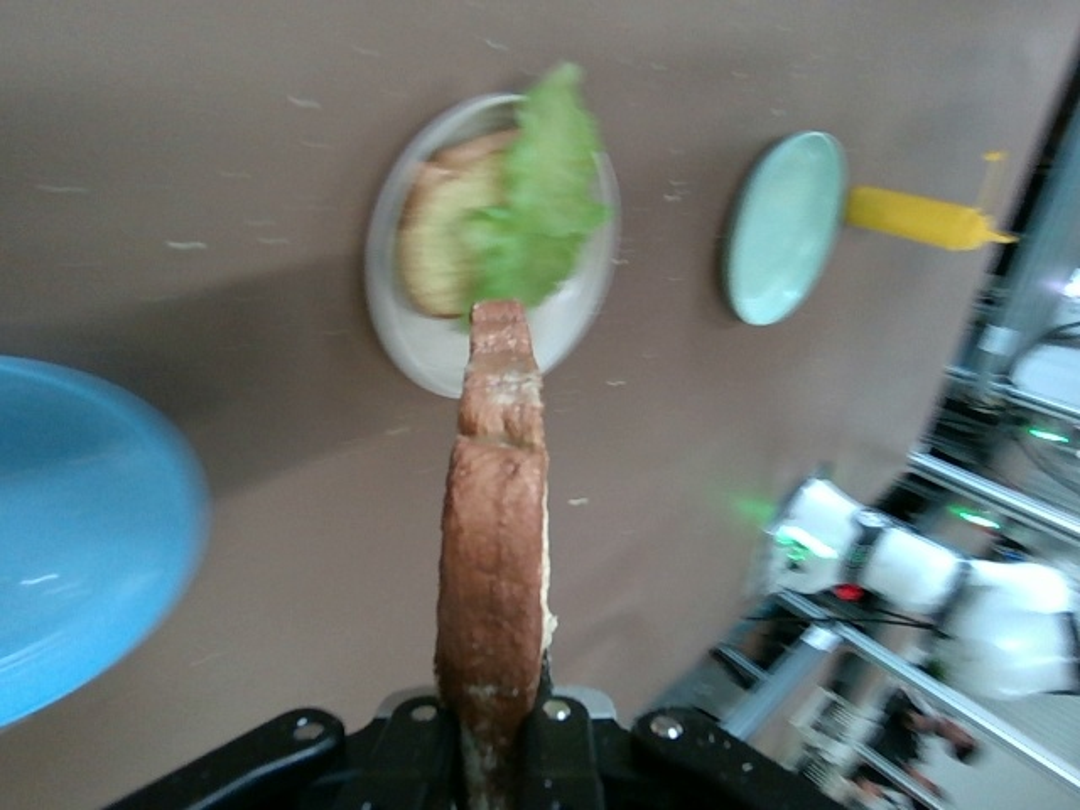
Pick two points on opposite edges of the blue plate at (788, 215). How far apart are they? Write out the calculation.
True size ≈ 19.7 cm
Opposite edges: (753, 322), (817, 132)
Size in the image = √((817 - 753)² + (322 - 132)²) = 200 px
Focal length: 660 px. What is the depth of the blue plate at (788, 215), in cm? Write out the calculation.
Depth = focal length × true size / size in the image = 660 × 19.7 / 200 = 65.0 cm
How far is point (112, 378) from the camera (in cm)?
31.9
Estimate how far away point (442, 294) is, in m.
0.405
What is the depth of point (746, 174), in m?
0.625
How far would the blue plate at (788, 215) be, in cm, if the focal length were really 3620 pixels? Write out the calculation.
Depth = focal length × true size / size in the image = 3620 × 19.7 / 200 = 356.6 cm
